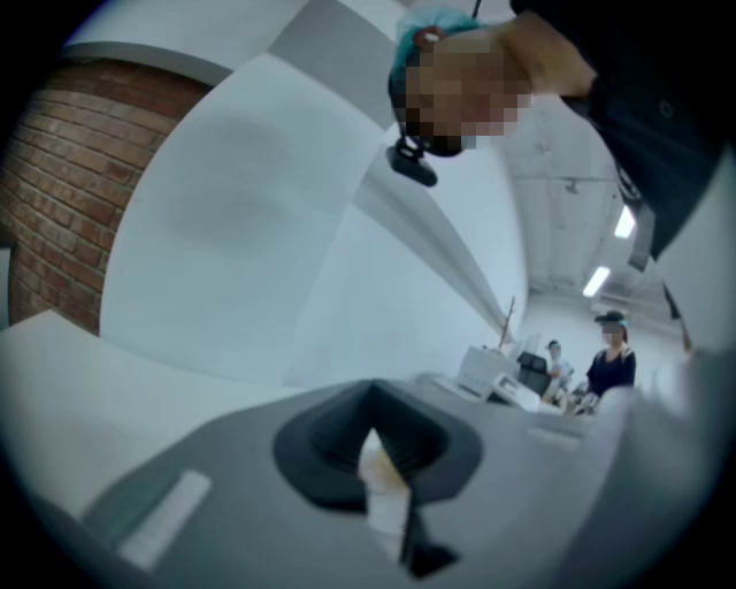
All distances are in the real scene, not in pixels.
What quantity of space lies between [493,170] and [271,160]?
1.552 meters

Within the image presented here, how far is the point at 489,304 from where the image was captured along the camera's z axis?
1.591 m

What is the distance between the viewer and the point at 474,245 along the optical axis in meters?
0.855

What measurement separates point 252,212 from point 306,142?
185 millimetres

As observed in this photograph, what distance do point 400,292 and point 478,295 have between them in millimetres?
1081

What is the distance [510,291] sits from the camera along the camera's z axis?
1.740 meters

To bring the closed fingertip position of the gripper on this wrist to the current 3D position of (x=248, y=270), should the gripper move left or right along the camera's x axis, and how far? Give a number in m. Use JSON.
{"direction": "left", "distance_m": 0.219}

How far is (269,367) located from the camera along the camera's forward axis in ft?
1.032

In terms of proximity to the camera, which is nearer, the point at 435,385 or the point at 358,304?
the point at 358,304

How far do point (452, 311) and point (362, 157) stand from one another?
1058 mm

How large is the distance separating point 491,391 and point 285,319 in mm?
349

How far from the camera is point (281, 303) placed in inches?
12.32

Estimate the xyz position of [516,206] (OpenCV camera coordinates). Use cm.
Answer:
(183.4, -108.6, 163.3)

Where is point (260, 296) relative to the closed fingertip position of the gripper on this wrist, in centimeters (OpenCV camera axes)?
(-20.7, -4.9, 17.7)

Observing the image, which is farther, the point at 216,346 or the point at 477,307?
the point at 477,307

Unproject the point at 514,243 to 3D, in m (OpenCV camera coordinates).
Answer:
(1.692, -0.588, 1.633)

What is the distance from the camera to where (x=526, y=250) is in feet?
7.921

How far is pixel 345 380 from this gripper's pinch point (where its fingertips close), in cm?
62.3

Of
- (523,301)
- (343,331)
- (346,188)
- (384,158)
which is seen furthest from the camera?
(523,301)

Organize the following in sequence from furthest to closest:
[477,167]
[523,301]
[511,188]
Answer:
[523,301]
[511,188]
[477,167]

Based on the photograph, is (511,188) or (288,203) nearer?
(288,203)

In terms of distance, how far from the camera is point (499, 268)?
1272 mm

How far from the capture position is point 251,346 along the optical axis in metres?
0.288

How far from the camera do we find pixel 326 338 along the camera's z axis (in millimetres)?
568

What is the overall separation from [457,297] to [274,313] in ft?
3.722

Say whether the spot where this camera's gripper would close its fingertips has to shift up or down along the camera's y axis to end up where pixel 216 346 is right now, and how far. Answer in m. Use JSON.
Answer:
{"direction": "down", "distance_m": 0.043}

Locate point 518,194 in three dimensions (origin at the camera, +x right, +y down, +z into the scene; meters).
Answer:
(1.950, -1.297, 1.673)
